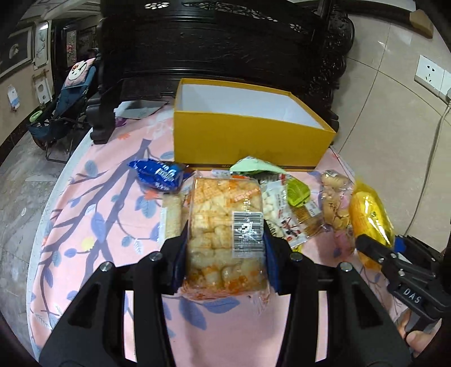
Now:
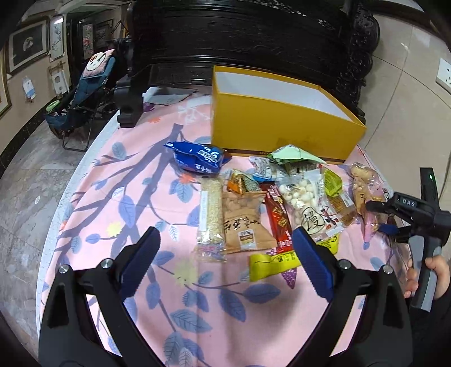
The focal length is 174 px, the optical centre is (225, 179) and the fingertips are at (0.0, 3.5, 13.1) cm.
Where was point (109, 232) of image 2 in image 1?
[83, 247]
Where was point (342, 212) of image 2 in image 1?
[307, 222]
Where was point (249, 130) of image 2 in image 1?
[208, 145]
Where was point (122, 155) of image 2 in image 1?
[94, 172]
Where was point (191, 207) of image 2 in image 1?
[154, 222]
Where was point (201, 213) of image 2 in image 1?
[160, 229]
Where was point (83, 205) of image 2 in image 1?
[61, 222]
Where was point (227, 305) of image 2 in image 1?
[188, 314]
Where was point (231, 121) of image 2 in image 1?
[190, 138]
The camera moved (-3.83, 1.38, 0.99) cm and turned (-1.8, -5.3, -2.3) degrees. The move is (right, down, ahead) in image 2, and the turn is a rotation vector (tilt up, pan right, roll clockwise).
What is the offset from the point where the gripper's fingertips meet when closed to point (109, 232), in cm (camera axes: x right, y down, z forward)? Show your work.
In image 1: (83, 247)
Lens distortion: too large to triangulate
Depth ~ 19.2 cm
Right of the camera ~ -15.9 cm
Down from the camera ~ 7.3 cm
From the fingertips = (right, down, depth) - fingertips = (-15.9, 7.3, 19.2) - (0.0, 3.5, 13.1) = (-15.9, 3.8, 6.1) cm
Would the fingertips close on that exact spot? no
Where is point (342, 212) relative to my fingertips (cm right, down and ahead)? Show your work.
In image 1: (307, 222)
Lens distortion: too large to triangulate
Depth ~ 22.7 cm
Right of the camera ~ 18.8 cm
Down from the camera ~ 5.3 cm
From the fingertips = (right, down, depth) - fingertips = (18.8, 5.3, 22.7) - (0.0, 3.5, 13.1) = (18.8, 1.8, 9.6) cm
Would the fingertips close on that exact spot? no
